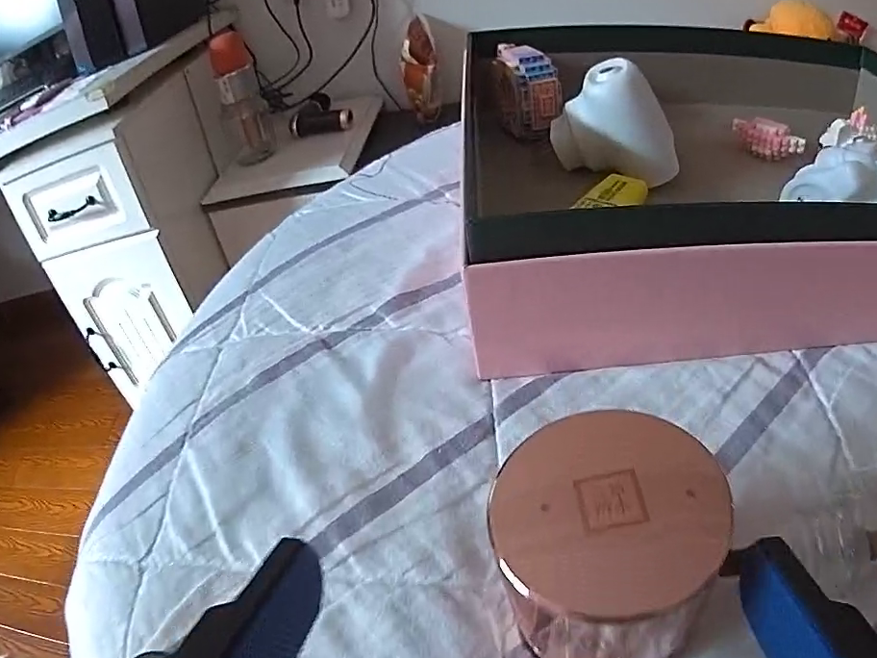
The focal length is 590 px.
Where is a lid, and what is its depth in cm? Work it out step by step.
Location: (613, 511)
Opposite edges: (488, 515), (732, 515)
Size in pixels = 732 - 488 = 244 px
Real size ≈ 4.5 cm
Distance = focal length × real size / size in pixels = 590 × 4.5 / 244 = 10.9 cm
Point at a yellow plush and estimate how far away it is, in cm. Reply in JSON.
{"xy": [789, 15], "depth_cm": 93.6}
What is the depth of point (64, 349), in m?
1.35
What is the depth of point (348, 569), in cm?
14.7
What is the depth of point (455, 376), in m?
0.20
